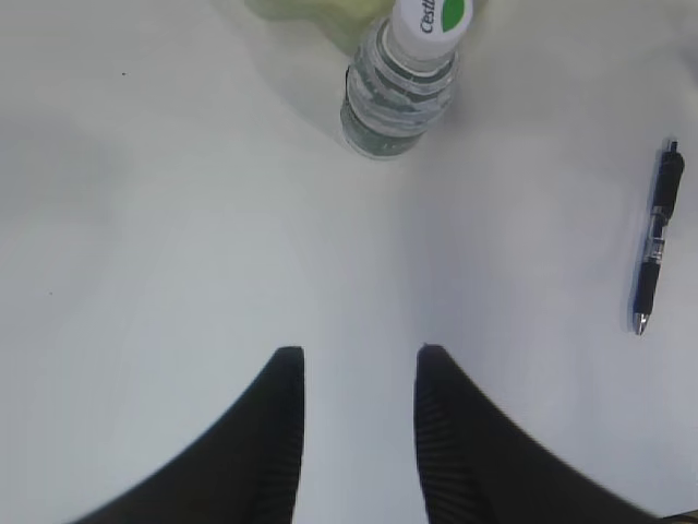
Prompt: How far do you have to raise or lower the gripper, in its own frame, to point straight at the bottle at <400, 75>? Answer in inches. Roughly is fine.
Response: up by 2

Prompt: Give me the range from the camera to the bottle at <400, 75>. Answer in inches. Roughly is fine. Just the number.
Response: 10

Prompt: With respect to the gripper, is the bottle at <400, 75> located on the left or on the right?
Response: right

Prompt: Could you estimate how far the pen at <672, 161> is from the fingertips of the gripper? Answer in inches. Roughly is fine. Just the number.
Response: 15

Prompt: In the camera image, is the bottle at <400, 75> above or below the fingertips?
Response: above

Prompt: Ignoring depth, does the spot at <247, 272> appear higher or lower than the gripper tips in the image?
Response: higher

